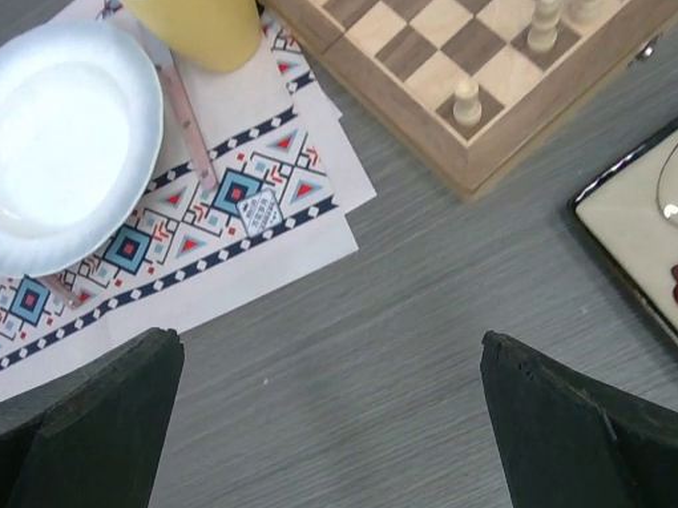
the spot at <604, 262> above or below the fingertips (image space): above
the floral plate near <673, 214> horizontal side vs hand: right
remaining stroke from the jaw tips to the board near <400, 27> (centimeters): 26.4
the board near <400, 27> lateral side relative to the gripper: right
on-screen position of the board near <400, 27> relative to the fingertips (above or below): above
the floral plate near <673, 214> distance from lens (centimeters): 28.9
